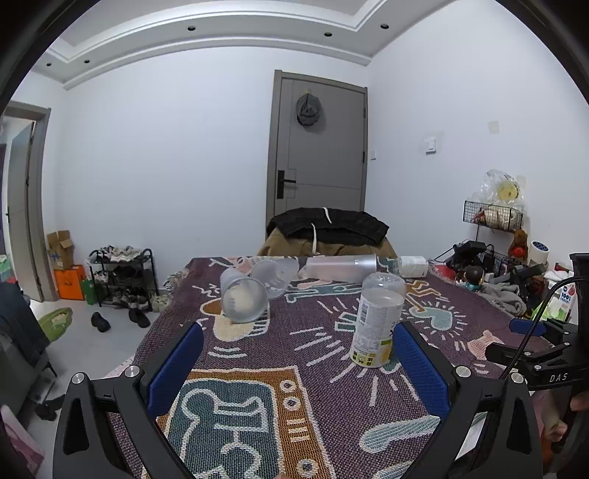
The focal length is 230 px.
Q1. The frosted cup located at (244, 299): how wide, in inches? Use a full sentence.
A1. The physical width of the frosted cup located at (244, 299) comes out to 3.3 in.

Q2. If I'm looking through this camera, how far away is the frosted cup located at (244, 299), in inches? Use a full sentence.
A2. Relative to the camera, the frosted cup located at (244, 299) sits at a depth of 15.1 in.

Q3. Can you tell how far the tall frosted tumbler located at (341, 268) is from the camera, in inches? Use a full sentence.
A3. The estimated depth of the tall frosted tumbler located at (341, 268) from the camera is 22.9 in.

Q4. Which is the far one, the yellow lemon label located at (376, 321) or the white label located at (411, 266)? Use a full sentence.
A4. In terms of distance to the camera, between the yellow lemon label located at (376, 321) and the white label located at (411, 266) the larger belongs to the white label.

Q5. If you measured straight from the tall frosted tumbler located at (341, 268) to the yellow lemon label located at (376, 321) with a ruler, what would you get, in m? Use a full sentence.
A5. A straight line from the tall frosted tumbler located at (341, 268) to the yellow lemon label located at (376, 321) would be 0.318 m long.

